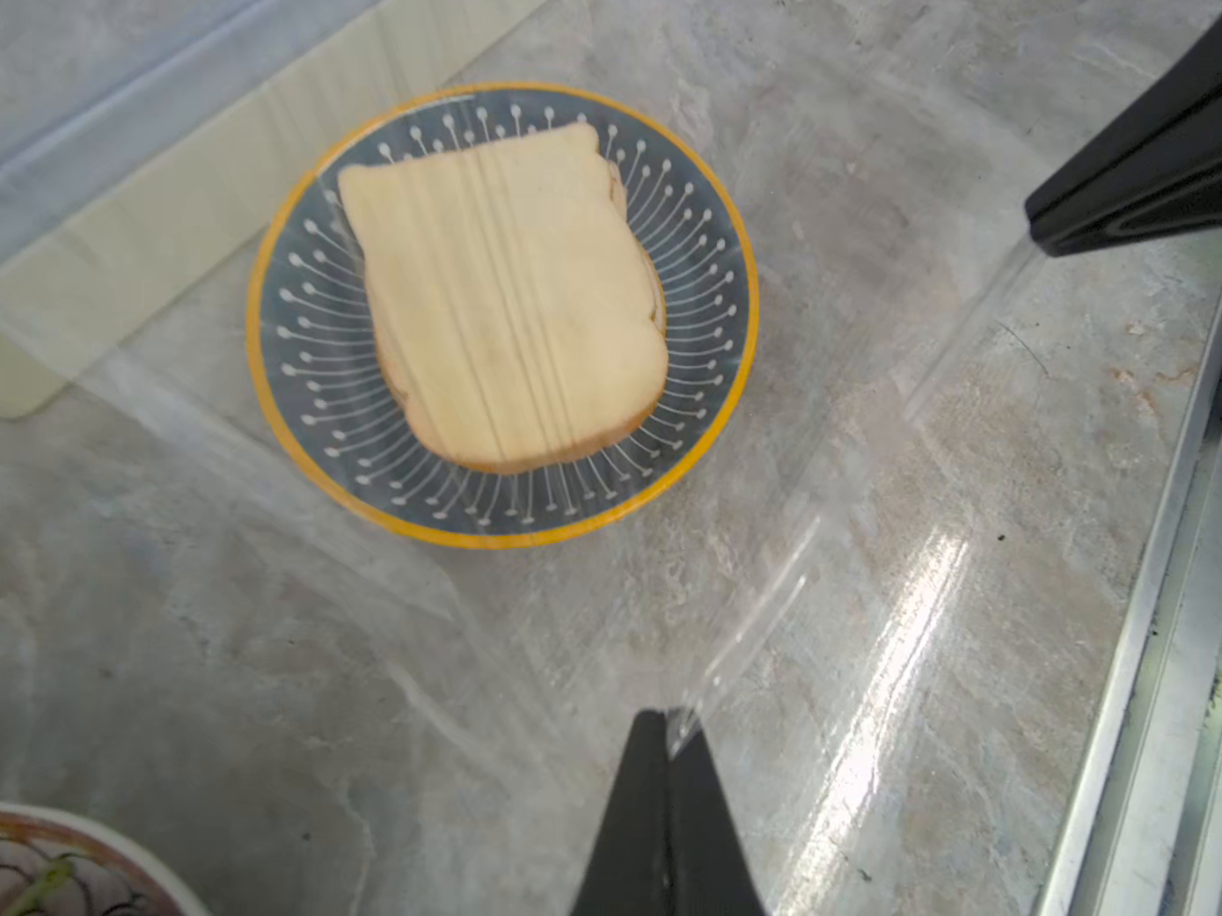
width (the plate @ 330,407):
20cm
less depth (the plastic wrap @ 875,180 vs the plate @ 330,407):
The plate
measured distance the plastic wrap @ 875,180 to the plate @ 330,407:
28cm
